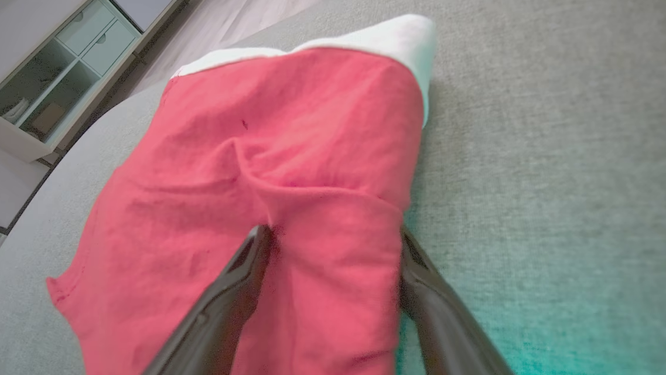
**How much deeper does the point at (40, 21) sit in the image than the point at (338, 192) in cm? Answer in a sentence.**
Compared with the point at (338, 192), the point at (40, 21) is farther from the lens by 161.2 cm.

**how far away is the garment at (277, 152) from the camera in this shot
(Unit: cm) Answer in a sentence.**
The garment at (277, 152) appears at a camera distance of 9.7 cm.

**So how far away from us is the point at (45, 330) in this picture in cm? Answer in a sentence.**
The point at (45, 330) appears at a camera distance of 17.5 cm.

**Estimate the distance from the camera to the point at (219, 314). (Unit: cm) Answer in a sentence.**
The point at (219, 314) has a depth from the camera of 6.8 cm.

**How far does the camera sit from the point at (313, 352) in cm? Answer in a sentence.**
The distance from the camera to the point at (313, 352) is 7.5 cm.

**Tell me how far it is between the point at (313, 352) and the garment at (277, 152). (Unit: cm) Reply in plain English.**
Straight-line distance, the point at (313, 352) to the garment at (277, 152): 6.2 cm.

